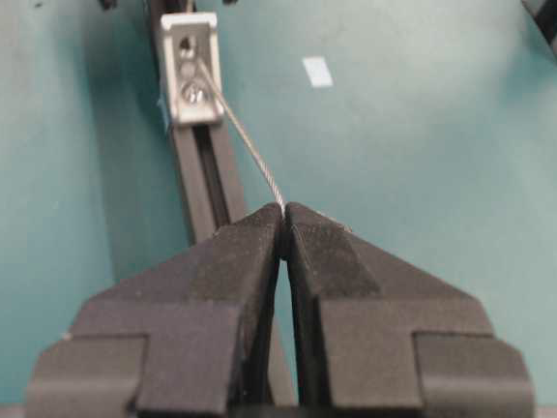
Can you tell me which is farther away, point (x=133, y=106) or point (x=277, y=14)?
point (x=277, y=14)
How far does point (x=385, y=101) lie from the point of view of this shot in mm?
293 mm
Let me check the distance from point (x=385, y=101) to point (x=371, y=286). In mm, please.
214 mm
What's the distance between point (x=396, y=243) and point (x=133, y=106) in mm?
127 mm
